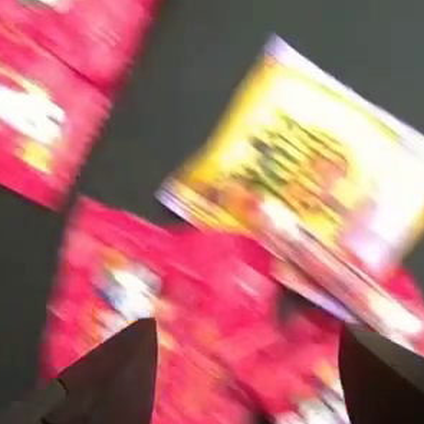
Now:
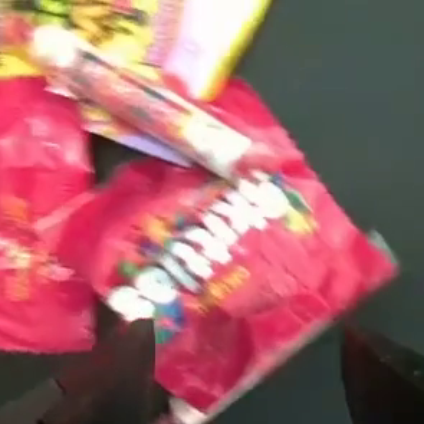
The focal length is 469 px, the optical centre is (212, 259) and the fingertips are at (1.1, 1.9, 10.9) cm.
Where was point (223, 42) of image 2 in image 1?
[398, 238]
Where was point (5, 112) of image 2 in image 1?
[216, 257]
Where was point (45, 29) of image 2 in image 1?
[271, 204]
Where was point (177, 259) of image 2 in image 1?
[338, 398]
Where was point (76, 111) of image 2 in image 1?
[274, 265]
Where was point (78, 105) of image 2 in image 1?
[278, 262]
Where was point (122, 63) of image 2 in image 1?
[324, 241]
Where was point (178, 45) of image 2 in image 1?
[366, 235]
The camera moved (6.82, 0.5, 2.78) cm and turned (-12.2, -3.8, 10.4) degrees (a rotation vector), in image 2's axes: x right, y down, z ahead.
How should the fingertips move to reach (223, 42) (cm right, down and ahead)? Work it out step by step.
In image 1: (398, 238)
Lens distortion: small
Corrected for the turn = (398, 238) rotated by (12.2, 3.8, -10.4) degrees = (427, 94)
Disparity in x = 427 − 223 = 204 px
Pixels from centre = 427 − 212 = 215 px
Depth = (focal length × move right − pixels from centre × move ahead) / disparity = (469 × 6.82 − 215 × 2.78) / 204 = (3198.58 − 597.7) / 204 = 2600.88 / 204 = 12.7 cm
Right of the camera = (x − centre x) × depth / focal length = (223 − 212) × 12.7 / 469 = 0.3 cm
Down from the camera = (y − centre y) × depth / focal length = (42 − 259) × 12.7 / 469 = -5.9 cm
From the fingertips = (right, down, depth) − fingertips = (0.3, -5.9, 12.7) − (1.1, 1.9, 10.9) = (-0.8, -7.8, 1.8) cm
Would the fingertips close on that exact spot? no
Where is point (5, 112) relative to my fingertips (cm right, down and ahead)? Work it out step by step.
In image 1: (216, 257)
Lens distortion: small
Corrected for the turn = (216, 257) rotated by (12.2, 3.8, -10.4) degrees = (238, 152)
Disparity in x = 238 − 5 = 233 px
Pixels from centre = 238 − 212 = 26 px
Depth = (focal length × move right − pixels from centre × move ahead) / disparity = (469 × 6.82 − 26 × 2.78) / 233 = (3198.58 − 72.28) / 233 = 3126.3 / 233 = 13.4 cm
Right of the camera = (x − centre x) × depth / focal length = (5 − 212) × 13.4 / 469 = -5.9 cm
Down from the camera = (y − centre y) × depth / focal length = (112 − 259) × 13.4 / 469 = -4.2 cm
From the fingertips = (right, down, depth) − fingertips = (-5.9, -4.2, 13.4) − (1.1, 1.9, 10.9) = (-7.0, -6.1, 2.5) cm
Would the fingertips close on that exact spot? no
